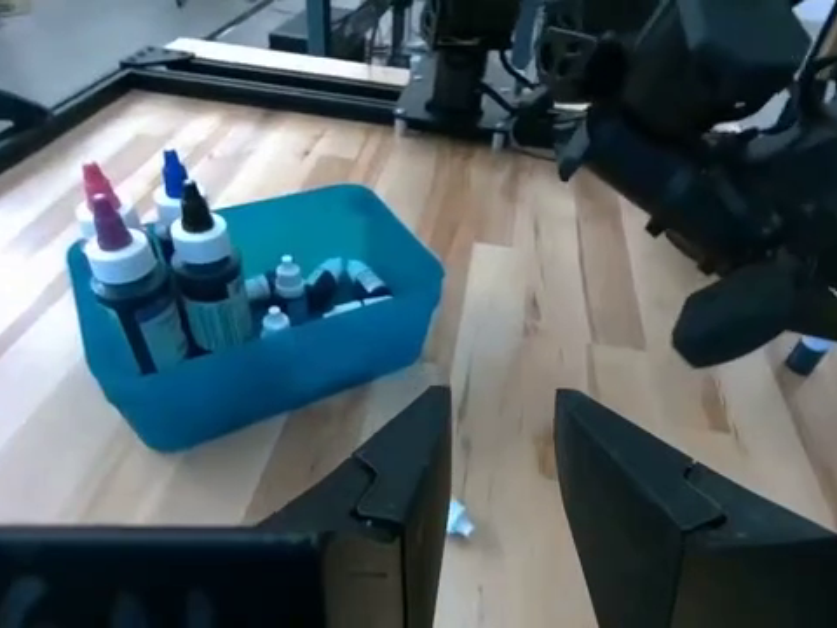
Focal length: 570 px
fingertips—the blue container located at (183, 403) distance? 22 cm.
To get my fingers lined up with the small bottle located at (133, 290), which way and how far do I move sideways? Left by 17 cm.
How far forward, along the gripper's axis, is the small bottle located at (133, 290) from the tips of the jaws? 16 cm.
